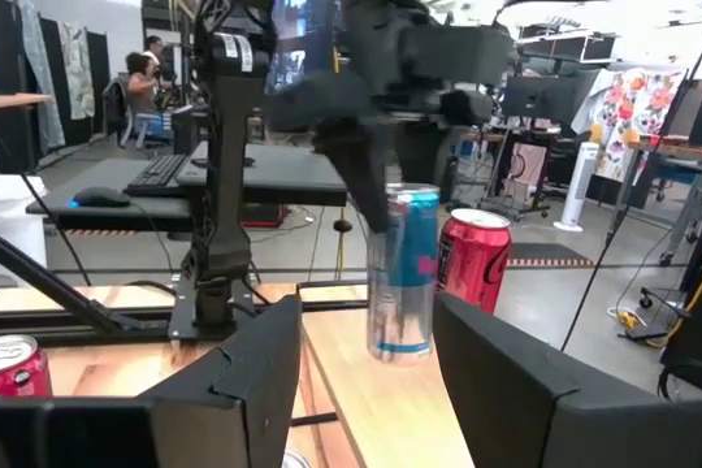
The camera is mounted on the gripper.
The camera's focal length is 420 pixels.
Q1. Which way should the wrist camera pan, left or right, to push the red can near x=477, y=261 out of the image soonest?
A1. Left

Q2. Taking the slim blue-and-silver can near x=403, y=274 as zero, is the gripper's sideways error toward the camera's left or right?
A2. Left

